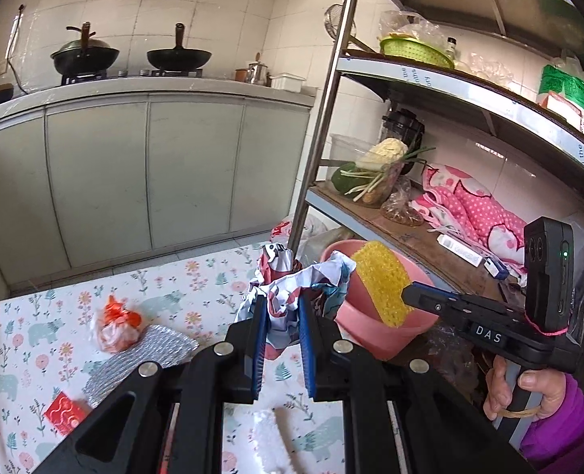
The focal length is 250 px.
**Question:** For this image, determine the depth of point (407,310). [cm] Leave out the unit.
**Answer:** 21

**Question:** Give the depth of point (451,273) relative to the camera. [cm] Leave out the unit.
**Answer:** 44

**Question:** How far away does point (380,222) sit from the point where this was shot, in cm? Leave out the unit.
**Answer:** 58

